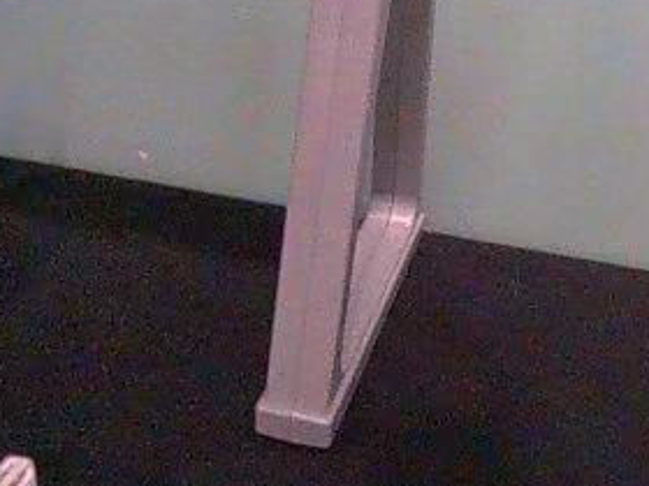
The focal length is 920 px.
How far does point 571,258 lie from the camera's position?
1.397ft

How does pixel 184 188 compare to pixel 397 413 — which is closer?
pixel 397 413

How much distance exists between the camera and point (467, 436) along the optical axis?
307mm

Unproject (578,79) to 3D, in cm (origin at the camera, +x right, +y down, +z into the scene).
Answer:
(11.2, -7.2, 40.0)

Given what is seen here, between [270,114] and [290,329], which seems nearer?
[290,329]

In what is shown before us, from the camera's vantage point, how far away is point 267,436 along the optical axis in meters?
0.299

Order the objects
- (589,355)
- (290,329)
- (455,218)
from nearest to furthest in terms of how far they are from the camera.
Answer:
(290,329)
(589,355)
(455,218)

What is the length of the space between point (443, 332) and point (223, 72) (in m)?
0.174

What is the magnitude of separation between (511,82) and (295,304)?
176 mm

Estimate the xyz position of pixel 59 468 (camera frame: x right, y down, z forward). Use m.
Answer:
(-0.082, 0.070, 0.281)

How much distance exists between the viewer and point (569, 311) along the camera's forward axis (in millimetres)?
383

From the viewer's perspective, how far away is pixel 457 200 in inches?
17.12

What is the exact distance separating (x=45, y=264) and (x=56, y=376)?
0.080m

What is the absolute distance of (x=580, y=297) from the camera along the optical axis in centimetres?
39.4

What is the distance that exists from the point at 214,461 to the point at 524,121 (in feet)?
0.708

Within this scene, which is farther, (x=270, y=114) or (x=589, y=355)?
(x=270, y=114)

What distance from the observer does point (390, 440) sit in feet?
0.991

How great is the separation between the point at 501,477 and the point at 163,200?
23.6 cm

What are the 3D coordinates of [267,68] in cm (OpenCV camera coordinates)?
(-2.7, -8.3, 43.9)

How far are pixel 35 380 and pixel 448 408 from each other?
0.144 meters

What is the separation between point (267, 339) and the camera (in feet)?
1.150

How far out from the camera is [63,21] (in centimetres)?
45.7

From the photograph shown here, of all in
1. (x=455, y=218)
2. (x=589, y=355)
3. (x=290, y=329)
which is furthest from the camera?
(x=455, y=218)
